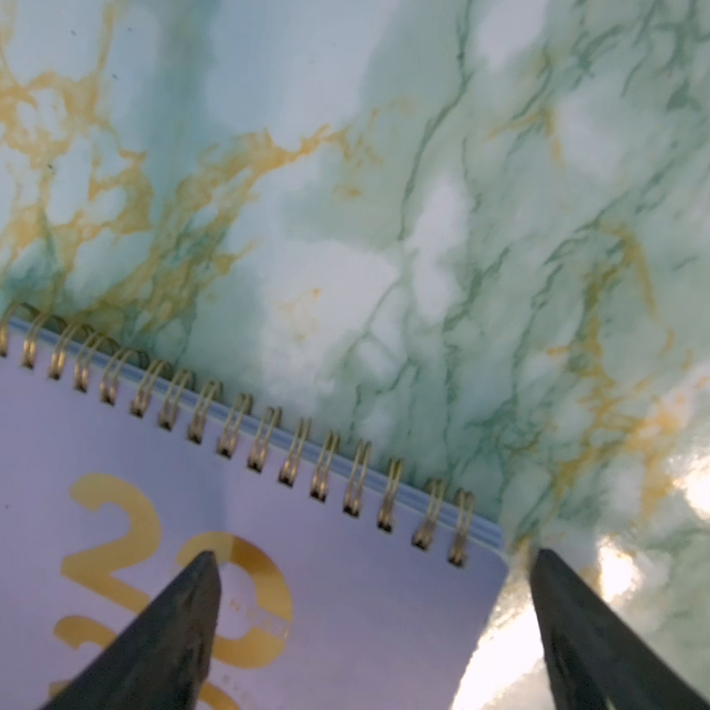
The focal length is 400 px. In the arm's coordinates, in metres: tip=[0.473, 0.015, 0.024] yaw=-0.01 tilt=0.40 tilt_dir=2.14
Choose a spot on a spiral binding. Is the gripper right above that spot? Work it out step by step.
Spiral binding: pixel (289, 469)
Spot straight below the gripper: (367, 573)
Gap right in the picture: about -0.020 m
Gap up in the picture: about 0.022 m
Picture right, in the arm's axes = (cos(yaw), sin(yaw)) = (cos(-0.01), sin(-0.01)) = (1.000, -0.010)
Picture up, in the arm's axes = (-sin(yaw), cos(yaw)) = (0.010, 1.000)
Move = gap right * picture right + gap up * picture up = -0.020 * (1.000, -0.010) + 0.022 * (0.010, 1.000) = (-0.020, 0.022) m
New position = tip + move = (0.473, 0.015) + (-0.020, 0.022) = (0.453, 0.037) m
Length of the move = sqrt((-0.020)^2 + 0.022^2) = 0.030 m
Lined up (within 0.02 m)? 0.030 >= 0.02, so no
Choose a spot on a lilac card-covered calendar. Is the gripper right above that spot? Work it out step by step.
Lilac card-covered calendar: pixel (115, 474)
Spot straight below the gripper: (367, 573)
Gap right in the picture: about -0.068 m
Gap up in the picture: about 0.017 m
Picture right, in the arm's axes = (cos(yaw), sin(yaw)) = (cos(-0.01), sin(-0.01)) = (1.000, -0.010)
Picture up, in the arm's axes = (-sin(yaw), cos(yaw)) = (0.010, 1.000)
Move = gap right * picture right + gap up * picture up = -0.068 * (1.000, -0.010) + 0.017 * (0.010, 1.000) = (-0.068, 0.018) m
New position = tip + move = (0.473, 0.015) + (-0.068, 0.018) = (0.405, 0.033) m
Length of the move = sqrt((-0.068)^2 + 0.018^2) = 0.070 m
Lined up (within 0.02 m)? 0.070 >= 0.02, so no
